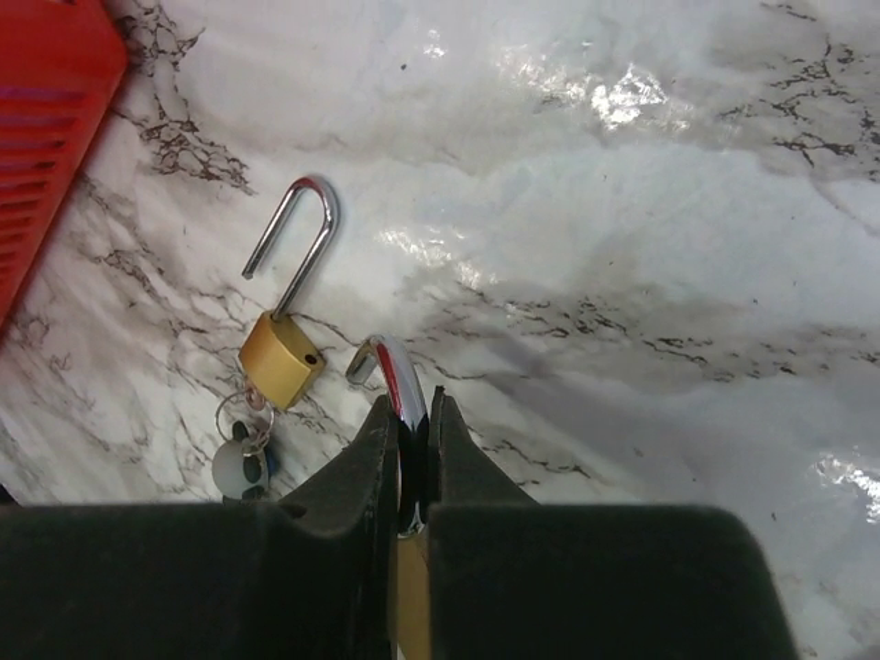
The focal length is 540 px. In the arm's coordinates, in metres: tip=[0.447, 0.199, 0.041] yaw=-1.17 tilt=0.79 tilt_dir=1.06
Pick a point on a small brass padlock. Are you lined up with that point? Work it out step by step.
Small brass padlock: pixel (279, 358)
Going straight down, the gripper lands at: (466, 376)
Gap right in the image ≈ -0.072 m
Gap up in the image ≈ -0.002 m
Image right, in the arm's axes = (cos(yaw), sin(yaw)) = (cos(-1.17), sin(-1.17)) = (0.390, -0.921)
Image up, in the arm's axes = (-sin(yaw), cos(yaw)) = (0.921, 0.390)
Move = gap right * image right + gap up * image up = -0.072 * (0.390, -0.921) + (-0.002) * (0.921, 0.390) = (-0.030, 0.066) m
Target = tip + move = (0.447, 0.199) + (-0.030, 0.066) = (0.417, 0.265) m
Distance to move = sqrt((-0.030)^2 + 0.066^2) = 0.072 m
Lined up (within 0.02 m)? 0.072 >= 0.02, so no
